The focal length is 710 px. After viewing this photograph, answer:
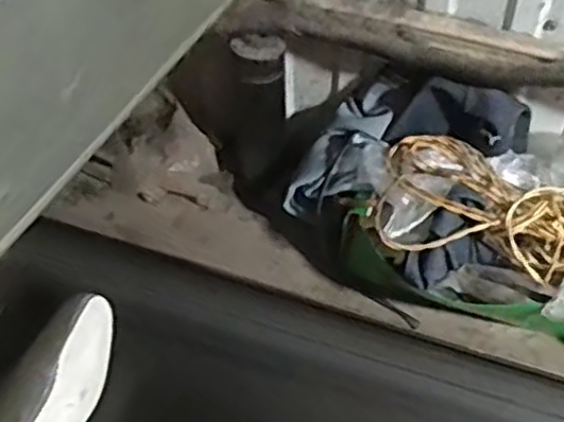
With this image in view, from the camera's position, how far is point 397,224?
842 mm

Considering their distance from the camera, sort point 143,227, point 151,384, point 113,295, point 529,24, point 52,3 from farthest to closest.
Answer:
1. point 143,227
2. point 113,295
3. point 151,384
4. point 529,24
5. point 52,3

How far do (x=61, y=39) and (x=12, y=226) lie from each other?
0.405 ft

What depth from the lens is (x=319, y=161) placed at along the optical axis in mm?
1017

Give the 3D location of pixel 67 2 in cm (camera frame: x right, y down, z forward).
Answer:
(-13.2, -13.1, 47.9)

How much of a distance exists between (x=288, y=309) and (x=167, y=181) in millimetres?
345

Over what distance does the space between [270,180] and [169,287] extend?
236 mm

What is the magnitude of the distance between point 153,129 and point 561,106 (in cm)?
72.4

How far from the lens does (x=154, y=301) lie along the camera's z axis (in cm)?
101.4

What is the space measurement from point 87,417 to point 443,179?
52.0 cm

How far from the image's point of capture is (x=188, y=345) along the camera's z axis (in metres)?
0.945

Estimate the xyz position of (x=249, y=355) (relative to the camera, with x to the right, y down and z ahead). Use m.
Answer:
(-0.039, 0.191, 0.934)

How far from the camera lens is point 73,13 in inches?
19.30

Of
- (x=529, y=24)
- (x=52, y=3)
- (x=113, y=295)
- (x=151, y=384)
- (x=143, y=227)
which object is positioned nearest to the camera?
(x=52, y=3)

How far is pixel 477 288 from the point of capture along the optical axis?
82.8 cm

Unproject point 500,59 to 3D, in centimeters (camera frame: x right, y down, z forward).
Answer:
(26.0, -17.9, 82.2)

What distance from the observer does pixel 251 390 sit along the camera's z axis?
0.894 m

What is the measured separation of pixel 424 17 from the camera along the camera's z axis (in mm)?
885

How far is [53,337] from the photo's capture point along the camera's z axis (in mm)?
875

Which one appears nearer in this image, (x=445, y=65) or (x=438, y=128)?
(x=445, y=65)

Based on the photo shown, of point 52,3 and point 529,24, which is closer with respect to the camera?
point 52,3

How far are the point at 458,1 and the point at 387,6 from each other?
0.315 feet

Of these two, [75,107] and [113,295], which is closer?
[75,107]
